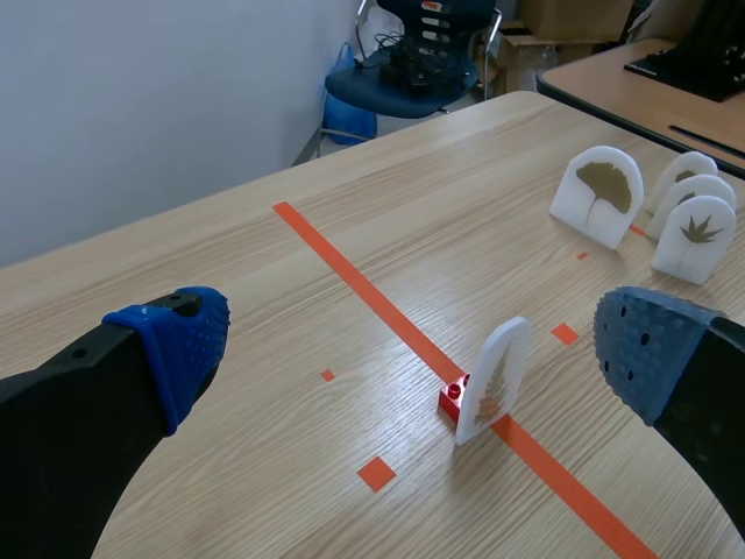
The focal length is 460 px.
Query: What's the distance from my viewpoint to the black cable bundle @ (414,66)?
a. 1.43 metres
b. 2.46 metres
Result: a
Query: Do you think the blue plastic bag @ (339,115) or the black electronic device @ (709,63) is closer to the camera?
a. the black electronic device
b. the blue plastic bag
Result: a
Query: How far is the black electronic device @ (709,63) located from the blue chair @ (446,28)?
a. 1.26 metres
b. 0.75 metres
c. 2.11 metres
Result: b
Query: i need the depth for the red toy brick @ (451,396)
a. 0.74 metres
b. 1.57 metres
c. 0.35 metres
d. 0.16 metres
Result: c
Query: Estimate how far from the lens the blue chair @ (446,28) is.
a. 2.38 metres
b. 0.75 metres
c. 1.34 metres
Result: c
